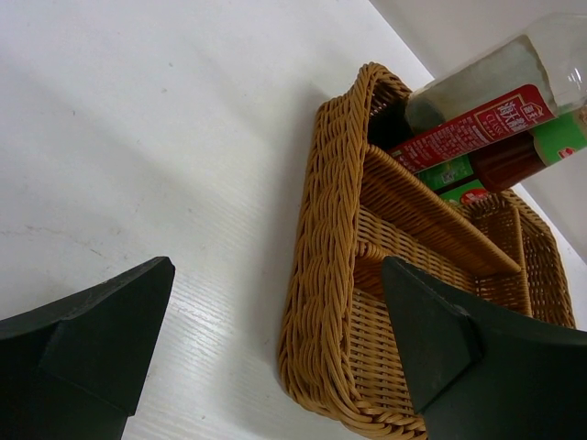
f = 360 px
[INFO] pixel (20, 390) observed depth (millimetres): 67
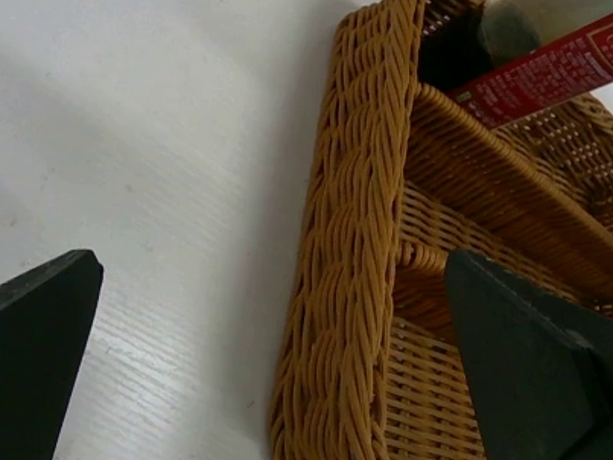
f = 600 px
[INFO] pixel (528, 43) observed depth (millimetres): 277
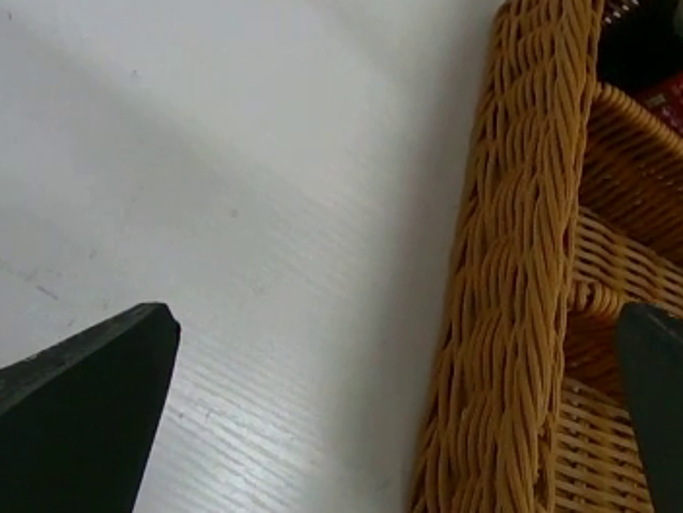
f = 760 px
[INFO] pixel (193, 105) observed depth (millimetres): 251
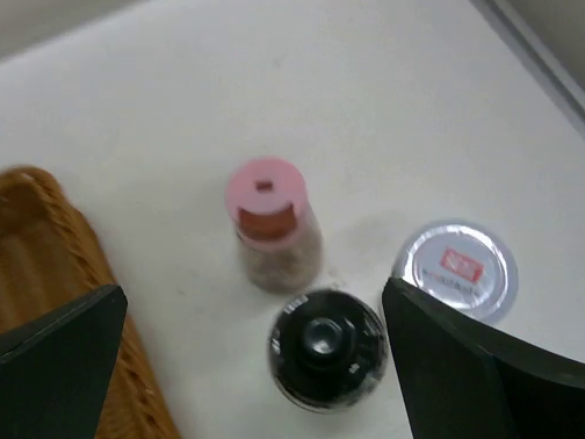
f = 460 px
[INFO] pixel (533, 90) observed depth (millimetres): 397
